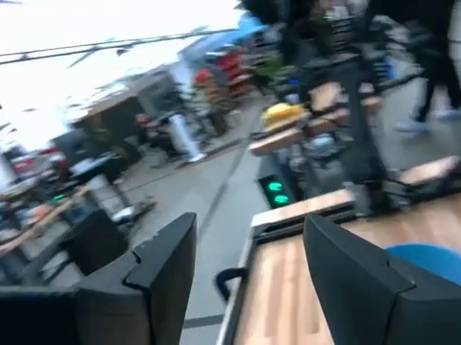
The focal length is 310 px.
How much distance separates the camera from the blue bowl seen at <438, 259>? Roughly is fine.
Answer:
About 37 cm.
Measure the sideways offset of the blue bowl seen at <438, 259> from the jaws. Roughly is fine.
Answer:
Right 24 cm.
In the wrist camera's image, what's the vertical gap between the blue bowl seen at <438, 259> and the gripper's pointing direction? Roughly is fine.
Answer:
Down 16 cm.
